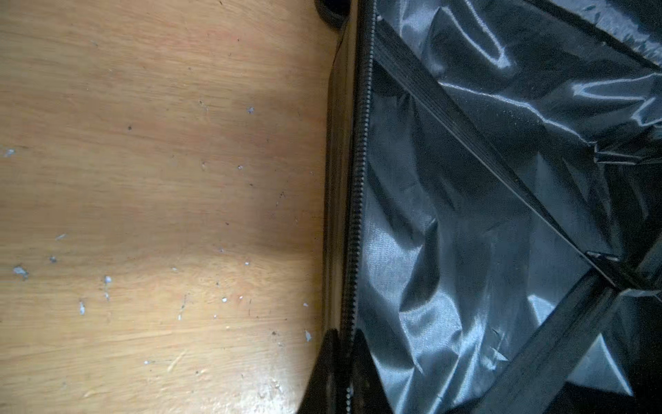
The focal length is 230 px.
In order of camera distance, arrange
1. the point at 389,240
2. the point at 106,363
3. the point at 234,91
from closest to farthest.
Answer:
the point at 106,363 → the point at 234,91 → the point at 389,240

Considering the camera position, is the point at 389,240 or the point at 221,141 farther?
the point at 389,240

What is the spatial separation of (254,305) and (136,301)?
2.67 inches

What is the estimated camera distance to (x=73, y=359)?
126 mm

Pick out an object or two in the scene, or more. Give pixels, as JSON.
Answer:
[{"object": "zipper", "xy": [360, 172]}]

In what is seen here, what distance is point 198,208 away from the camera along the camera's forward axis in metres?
0.154

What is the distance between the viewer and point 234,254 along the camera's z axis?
0.520 feet

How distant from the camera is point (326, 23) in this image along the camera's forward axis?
7.95 inches

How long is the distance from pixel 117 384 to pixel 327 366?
0.472 ft

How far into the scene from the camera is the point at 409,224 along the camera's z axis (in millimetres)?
203

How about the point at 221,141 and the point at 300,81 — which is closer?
the point at 221,141

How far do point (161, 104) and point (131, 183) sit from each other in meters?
0.052

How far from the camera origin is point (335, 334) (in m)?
0.085

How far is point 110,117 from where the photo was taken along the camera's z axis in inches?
5.64

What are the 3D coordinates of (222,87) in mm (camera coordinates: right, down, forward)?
(-81, -81, 168)

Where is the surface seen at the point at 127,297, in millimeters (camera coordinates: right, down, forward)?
(-122, 50, 137)

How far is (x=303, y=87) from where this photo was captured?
0.189 metres

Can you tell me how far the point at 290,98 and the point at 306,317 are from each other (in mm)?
158
